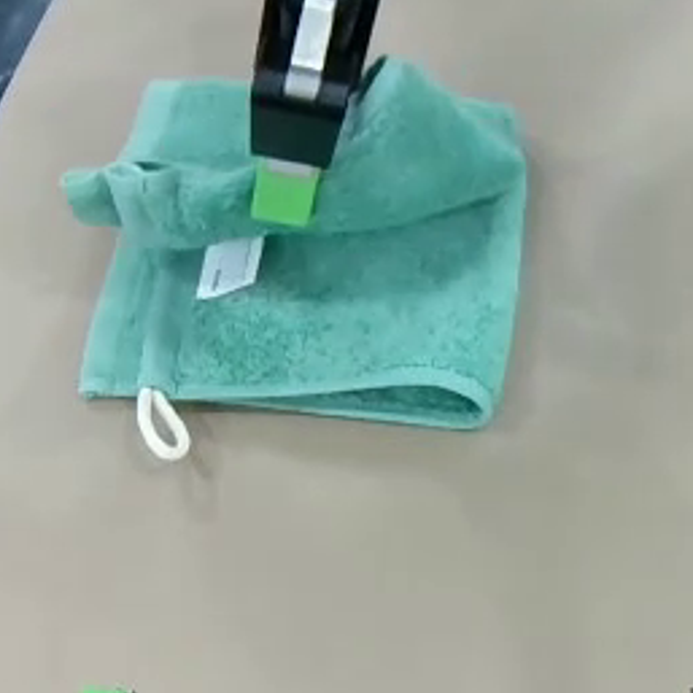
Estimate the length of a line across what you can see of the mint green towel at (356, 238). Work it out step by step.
True span ≈ 20.4 cm
Endpoints: (73, 212), (519, 253)
Span in the image = √((519 − 73)² + (253 − 212)²) = 448 px
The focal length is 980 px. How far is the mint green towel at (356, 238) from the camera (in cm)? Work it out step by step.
Distance = focal length × true span / span in the image = 980 × 20.4 / 448 = 44.6 cm
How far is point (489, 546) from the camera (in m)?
0.366
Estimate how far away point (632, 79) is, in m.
0.501
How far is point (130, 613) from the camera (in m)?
0.351
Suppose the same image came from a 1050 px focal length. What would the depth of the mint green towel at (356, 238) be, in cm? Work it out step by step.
Distance = focal length × true span / span in the image = 1050 × 20.4 / 448 = 47.8 cm
